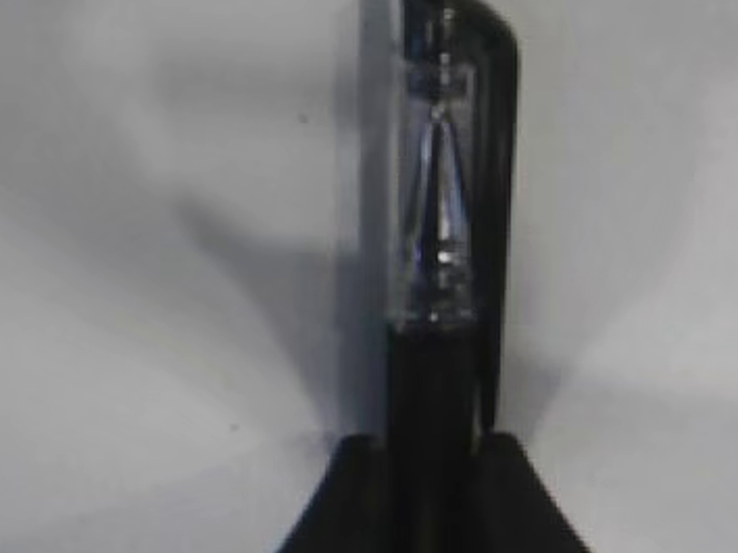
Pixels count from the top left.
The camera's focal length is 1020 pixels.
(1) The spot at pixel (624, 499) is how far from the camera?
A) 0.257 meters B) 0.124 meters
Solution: B
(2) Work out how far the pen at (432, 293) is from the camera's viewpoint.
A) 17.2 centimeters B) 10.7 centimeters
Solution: B
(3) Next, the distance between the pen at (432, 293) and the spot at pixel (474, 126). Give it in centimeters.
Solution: 1.8 centimeters
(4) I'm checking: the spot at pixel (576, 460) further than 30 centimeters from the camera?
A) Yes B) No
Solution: B
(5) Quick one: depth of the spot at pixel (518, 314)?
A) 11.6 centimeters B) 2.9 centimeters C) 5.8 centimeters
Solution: A
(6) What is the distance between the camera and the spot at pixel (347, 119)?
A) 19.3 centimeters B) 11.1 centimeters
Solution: B
